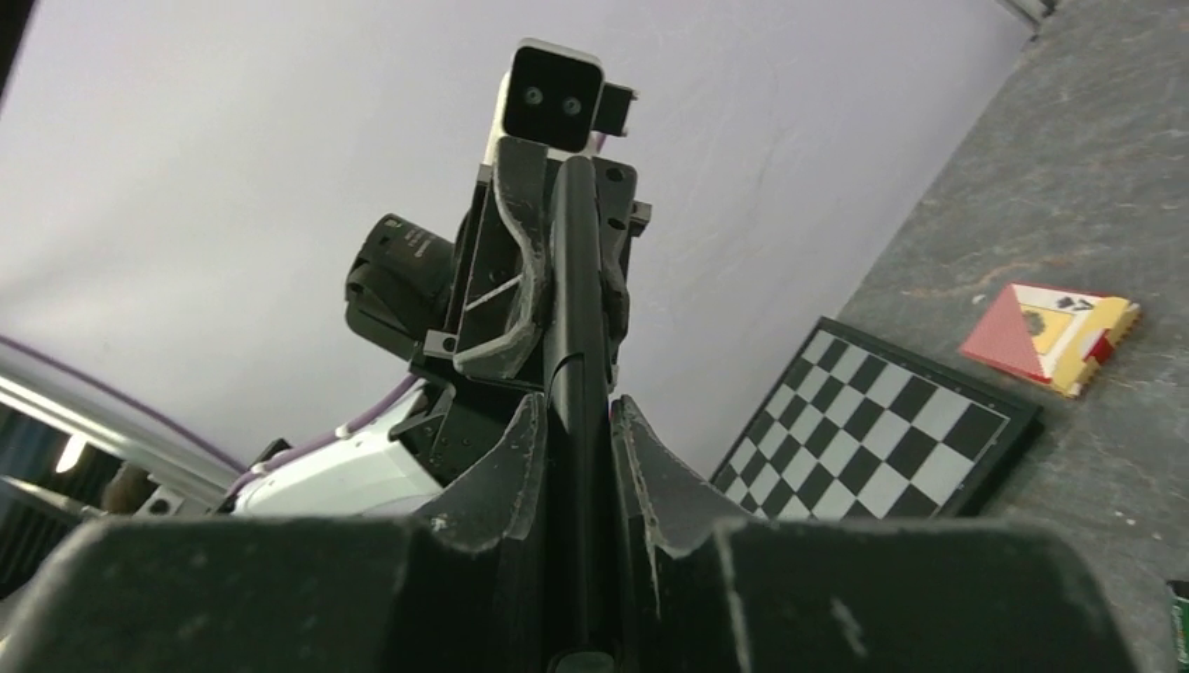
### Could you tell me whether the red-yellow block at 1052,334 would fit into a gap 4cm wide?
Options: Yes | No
No

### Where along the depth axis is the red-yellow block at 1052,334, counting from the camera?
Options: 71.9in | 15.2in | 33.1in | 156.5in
15.2in

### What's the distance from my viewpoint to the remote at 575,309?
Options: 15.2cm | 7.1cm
15.2cm

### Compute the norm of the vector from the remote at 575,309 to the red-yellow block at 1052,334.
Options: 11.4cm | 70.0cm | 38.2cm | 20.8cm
38.2cm

